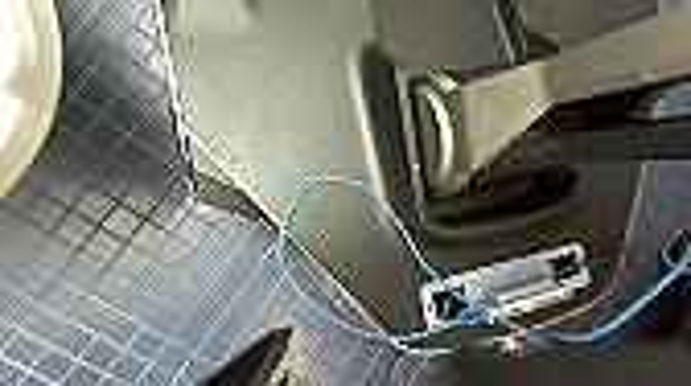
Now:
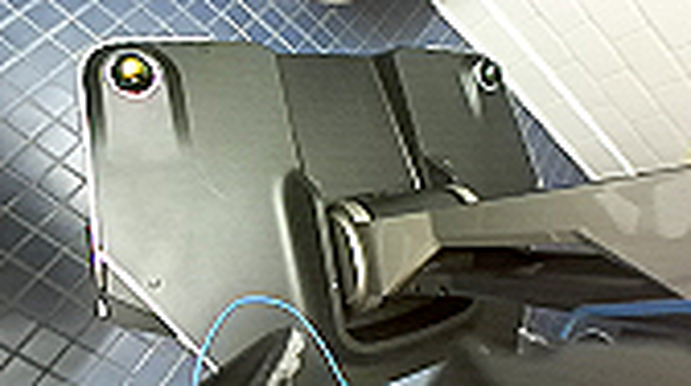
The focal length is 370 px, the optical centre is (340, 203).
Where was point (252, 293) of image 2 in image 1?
[329, 174]
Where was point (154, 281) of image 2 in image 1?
[236, 157]
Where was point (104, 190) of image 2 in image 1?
[180, 62]
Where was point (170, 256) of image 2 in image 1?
[248, 133]
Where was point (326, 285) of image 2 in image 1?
[409, 170]
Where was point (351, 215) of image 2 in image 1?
[437, 84]
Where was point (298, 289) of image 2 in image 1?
[376, 170]
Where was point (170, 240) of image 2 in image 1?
[247, 116]
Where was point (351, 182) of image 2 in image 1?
[435, 59]
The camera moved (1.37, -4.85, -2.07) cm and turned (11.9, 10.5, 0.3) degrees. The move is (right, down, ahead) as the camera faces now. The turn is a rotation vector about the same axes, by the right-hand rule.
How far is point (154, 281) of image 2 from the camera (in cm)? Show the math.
Match in image 1: (236, 157)
Lens distortion: small
Without the rotation = (236, 157) rotated by (-11.9, -10.5, -0.3) degrees = (158, 235)
Disparity in y = 235 - 281 = -46 px
Pixels from centre = 235 - 203 = 32 px
Depth = (focal length × move down - pixels from centre × move ahead) / disparity = (370 × (-4.85) - 32 × (-2.07)) / (-46) = (-1794.5 - (-66.24)) / (-46) = -1728.26 / (-46) = 37.6 cm
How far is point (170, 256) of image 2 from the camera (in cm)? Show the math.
Match in image 1: (248, 133)
Lens distortion: small
Without the rotation = (248, 133) rotated by (-11.9, -10.5, -0.3) degrees = (174, 210)
Disparity in y = 210 - 256 = -46 px
Pixels from centre = 210 - 203 = 7 px
Depth = (focal length × move down - pixels from centre × move ahead) / disparity = (370 × (-4.85) - 7 × (-2.07)) / (-46) = (-1794.5 - (-14.49)) / (-46) = -1780.01 / (-46) = 38.7 cm
